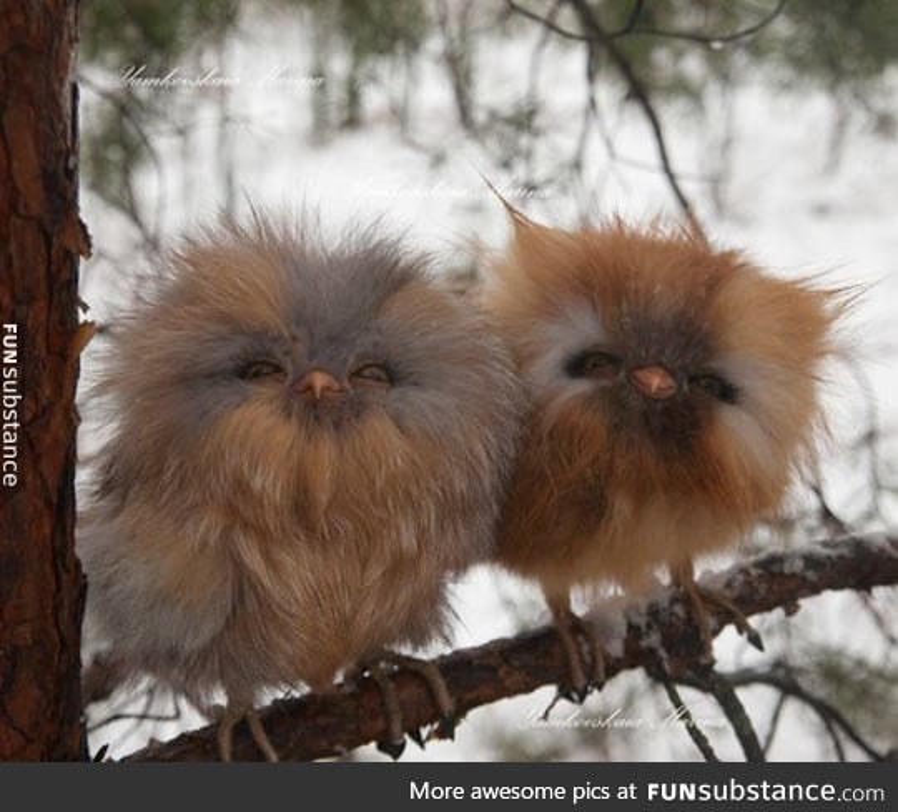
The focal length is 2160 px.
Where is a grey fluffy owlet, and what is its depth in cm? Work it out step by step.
Pixel: (291, 460)
Endpoints: (178, 689), (394, 240)
Span in pixels = √((394 − 178)² + (689 − 240)²) = 498 px
Actual span ≈ 15.7 cm
Depth = focal length × actual span ÷ span in pixels = 2160 × 15.7 ÷ 498 = 68.1 cm
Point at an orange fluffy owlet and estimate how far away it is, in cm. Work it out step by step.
Pixel: (649, 406)
Endpoints: (579, 696), (689, 230)
Span in pixels = √((689 − 579)² + (696 − 230)²) = 479 px
Actual span ≈ 15.8 cm
Depth = focal length × actual span ÷ span in pixels = 2160 × 15.8 ÷ 479 = 71.2 cm
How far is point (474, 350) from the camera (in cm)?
68.8
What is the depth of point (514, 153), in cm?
84.6
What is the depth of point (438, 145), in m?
0.830
